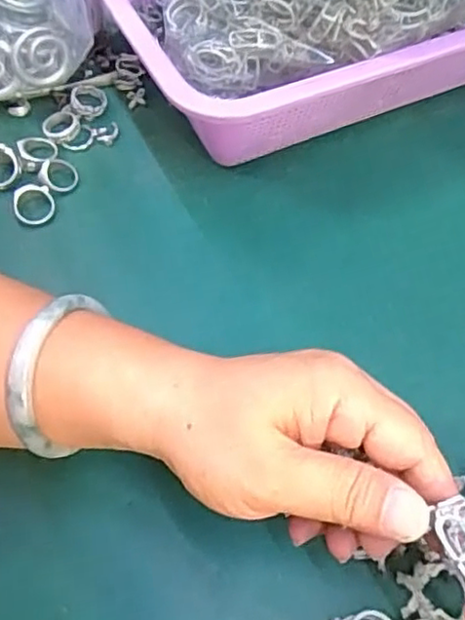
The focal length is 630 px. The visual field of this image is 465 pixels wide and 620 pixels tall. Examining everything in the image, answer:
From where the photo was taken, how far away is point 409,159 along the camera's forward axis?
0.407 m

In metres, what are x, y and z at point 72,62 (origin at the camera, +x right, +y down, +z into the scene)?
(-0.105, -0.163, 0.400)

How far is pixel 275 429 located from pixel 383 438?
0.126 ft

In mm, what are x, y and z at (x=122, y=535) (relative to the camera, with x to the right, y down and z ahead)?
(-48, 98, 295)

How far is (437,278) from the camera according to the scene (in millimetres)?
364

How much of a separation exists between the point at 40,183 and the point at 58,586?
218 mm

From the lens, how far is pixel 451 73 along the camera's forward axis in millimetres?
400

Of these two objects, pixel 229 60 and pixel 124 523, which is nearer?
pixel 124 523

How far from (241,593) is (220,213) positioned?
20.2 centimetres

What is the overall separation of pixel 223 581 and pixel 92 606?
0.183ft

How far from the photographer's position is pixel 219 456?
0.225 metres

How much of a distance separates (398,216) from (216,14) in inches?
6.50

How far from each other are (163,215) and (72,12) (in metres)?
0.145

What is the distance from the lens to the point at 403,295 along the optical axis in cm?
35.6

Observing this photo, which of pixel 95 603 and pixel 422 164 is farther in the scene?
pixel 422 164

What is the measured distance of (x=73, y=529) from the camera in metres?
0.295

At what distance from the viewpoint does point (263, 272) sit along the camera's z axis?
0.362m

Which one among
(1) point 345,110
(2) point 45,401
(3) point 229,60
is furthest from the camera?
(1) point 345,110

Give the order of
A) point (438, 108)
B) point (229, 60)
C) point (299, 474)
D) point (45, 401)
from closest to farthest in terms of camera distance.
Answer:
1. point (299, 474)
2. point (45, 401)
3. point (229, 60)
4. point (438, 108)

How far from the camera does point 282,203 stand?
387 mm

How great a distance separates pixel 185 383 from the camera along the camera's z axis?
24.0cm

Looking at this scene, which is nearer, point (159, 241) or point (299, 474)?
point (299, 474)

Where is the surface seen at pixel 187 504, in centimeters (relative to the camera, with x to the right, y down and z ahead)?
(-2.0, 8.6, 29.9)
